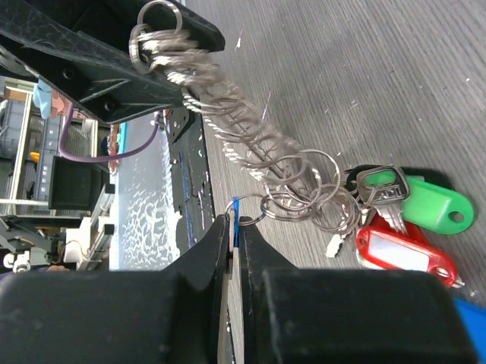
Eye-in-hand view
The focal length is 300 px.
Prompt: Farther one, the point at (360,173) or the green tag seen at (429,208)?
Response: the point at (360,173)

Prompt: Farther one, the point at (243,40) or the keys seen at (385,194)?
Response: the point at (243,40)

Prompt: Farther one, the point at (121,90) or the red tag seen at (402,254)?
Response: the point at (121,90)

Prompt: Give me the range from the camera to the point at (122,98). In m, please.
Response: 0.191 meters

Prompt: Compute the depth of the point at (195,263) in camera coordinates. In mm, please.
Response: 86 millimeters

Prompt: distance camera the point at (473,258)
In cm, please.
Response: 13.2 centimeters

